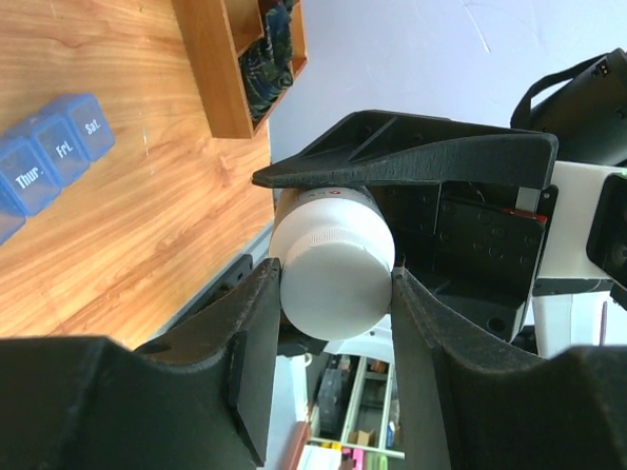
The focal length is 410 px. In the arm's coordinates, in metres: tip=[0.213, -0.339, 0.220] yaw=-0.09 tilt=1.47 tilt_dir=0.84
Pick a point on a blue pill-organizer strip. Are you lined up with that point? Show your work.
Blue pill-organizer strip: at (47, 151)
Going straight down, the gripper lands: left of the picture
Error right in the picture ≈ 0.054 m
Error up in the picture ≈ 0.060 m
Picture right, in the arm's axes = (cos(yaw), sin(yaw)) = (cos(-0.09), sin(-0.09)) = (0.996, -0.090)
Picture up, in the arm's axes = (-sin(yaw), cos(yaw)) = (0.090, 0.996)
Move = error right · picture right + error up · picture up = 0.054 · (0.996, -0.090) + 0.060 · (0.090, 0.996) = (0.059, 0.055) m
Target = tip + move = (0.213, -0.339) + (0.059, 0.055) = (0.272, -0.284) m
Length of the move = √(0.059² + 0.055²) = 0.081 m
Lined up (within 0.02 m)? 0.081 ≥ 0.02, so no
